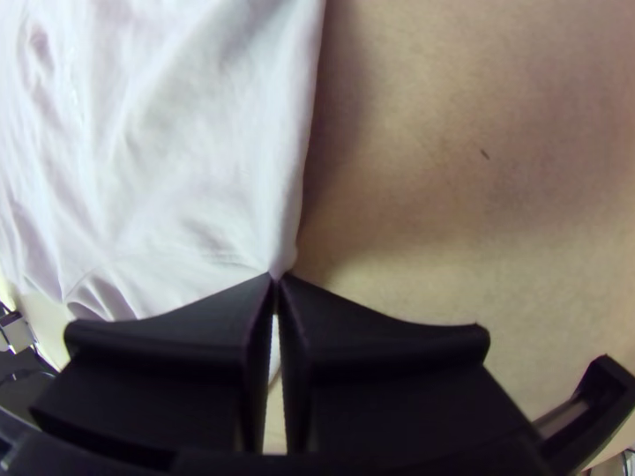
the shirt seen at (206, 176) distance from the point at (200, 177) = 0.3 cm
depth excess of the point at (200, 177) over the point at (309, 319) = 5.8 cm
nearer of the point at (458, 61) and the point at (387, 219) = The point at (458, 61)
d_depth(the point at (136, 312), the shirt seen at (206, 176)) = 5.1 cm
